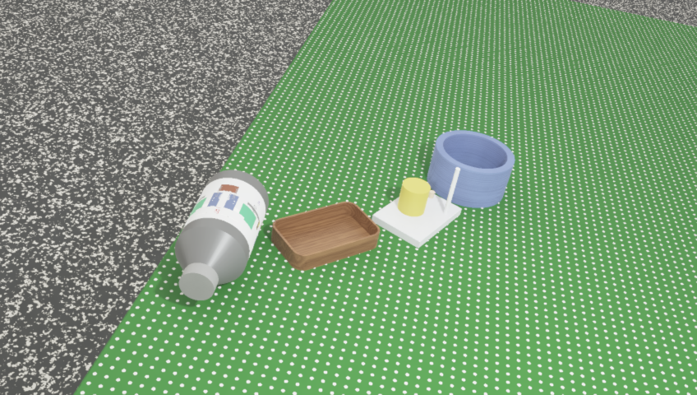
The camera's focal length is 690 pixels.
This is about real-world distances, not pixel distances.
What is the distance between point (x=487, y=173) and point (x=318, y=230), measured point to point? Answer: approx. 20.1 centimeters
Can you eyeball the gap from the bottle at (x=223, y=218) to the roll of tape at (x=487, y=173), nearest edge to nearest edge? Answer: approx. 21.4 centimeters
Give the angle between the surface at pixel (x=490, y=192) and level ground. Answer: approx. 90°
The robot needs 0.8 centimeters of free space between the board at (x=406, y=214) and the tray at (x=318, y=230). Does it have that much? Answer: yes
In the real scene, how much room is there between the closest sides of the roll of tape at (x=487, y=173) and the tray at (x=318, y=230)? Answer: approx. 11.8 centimeters
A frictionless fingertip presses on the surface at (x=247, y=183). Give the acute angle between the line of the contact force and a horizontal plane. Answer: approx. 67°
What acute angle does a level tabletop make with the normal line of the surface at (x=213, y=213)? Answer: approx. 82°
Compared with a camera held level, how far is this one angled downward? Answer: approx. 34°
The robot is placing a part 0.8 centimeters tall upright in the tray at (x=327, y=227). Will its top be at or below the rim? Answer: yes
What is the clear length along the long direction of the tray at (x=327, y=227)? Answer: approx. 9.5 centimeters
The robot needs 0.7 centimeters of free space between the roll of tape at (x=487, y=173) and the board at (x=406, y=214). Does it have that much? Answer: yes
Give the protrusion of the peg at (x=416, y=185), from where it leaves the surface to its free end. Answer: approx. 3.0 centimeters
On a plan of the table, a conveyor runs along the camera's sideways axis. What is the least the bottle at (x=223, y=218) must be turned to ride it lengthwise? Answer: approx. 83°
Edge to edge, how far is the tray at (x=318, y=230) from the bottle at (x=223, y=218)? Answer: approx. 1.0 centimeters
